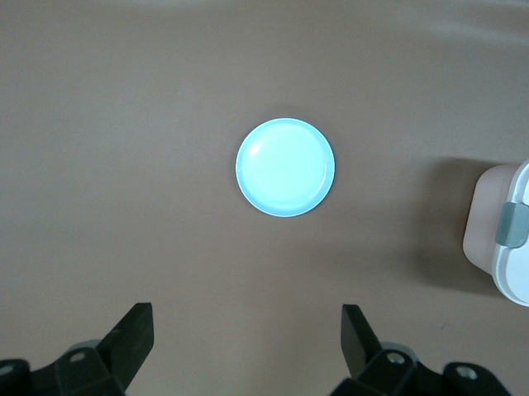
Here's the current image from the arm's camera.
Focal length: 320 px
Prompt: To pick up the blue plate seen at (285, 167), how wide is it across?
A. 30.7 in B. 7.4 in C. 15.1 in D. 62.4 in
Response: B

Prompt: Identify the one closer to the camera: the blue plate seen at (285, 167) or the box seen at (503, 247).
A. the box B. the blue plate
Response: A

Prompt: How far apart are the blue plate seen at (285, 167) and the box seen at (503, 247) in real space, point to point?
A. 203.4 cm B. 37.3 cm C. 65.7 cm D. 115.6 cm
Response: B

